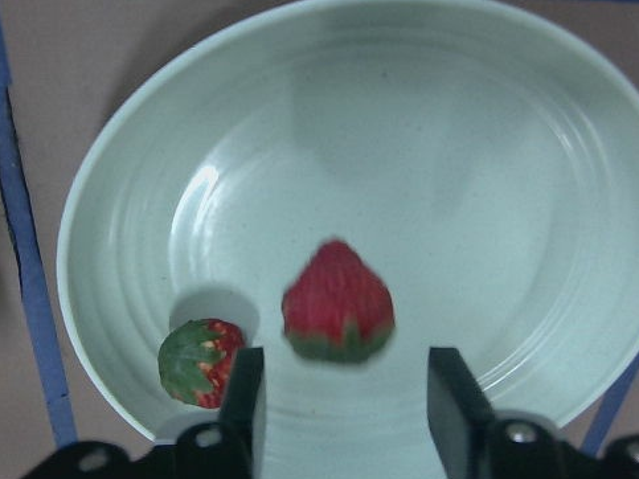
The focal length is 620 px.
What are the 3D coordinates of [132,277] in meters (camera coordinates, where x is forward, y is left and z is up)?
(0.206, 0.062, -0.013)

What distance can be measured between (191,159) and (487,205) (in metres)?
0.098

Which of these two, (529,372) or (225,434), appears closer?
(225,434)

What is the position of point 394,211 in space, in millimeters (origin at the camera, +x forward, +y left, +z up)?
(207, -25, 10)

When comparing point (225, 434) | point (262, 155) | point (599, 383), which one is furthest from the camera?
point (599, 383)

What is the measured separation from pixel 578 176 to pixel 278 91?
0.100m

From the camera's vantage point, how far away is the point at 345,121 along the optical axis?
186mm

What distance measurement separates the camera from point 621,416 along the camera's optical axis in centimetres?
28.4

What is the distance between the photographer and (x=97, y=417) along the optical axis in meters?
0.262

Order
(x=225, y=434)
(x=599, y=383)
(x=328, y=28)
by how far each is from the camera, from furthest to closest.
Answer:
(x=599, y=383), (x=328, y=28), (x=225, y=434)

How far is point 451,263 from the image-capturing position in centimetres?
22.0

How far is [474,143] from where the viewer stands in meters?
0.194

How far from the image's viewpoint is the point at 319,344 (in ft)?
0.702

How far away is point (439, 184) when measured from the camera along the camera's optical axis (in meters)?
0.202

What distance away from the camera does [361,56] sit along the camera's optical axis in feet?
0.560

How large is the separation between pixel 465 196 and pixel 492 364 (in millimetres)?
77

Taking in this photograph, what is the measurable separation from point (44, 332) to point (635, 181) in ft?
0.701

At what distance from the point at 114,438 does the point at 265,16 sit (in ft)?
0.658

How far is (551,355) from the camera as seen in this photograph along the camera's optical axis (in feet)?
0.780

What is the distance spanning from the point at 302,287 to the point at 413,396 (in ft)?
0.245

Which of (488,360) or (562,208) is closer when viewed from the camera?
(562,208)

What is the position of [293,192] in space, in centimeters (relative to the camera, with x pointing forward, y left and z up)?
(20.0, 0.9, 1.5)
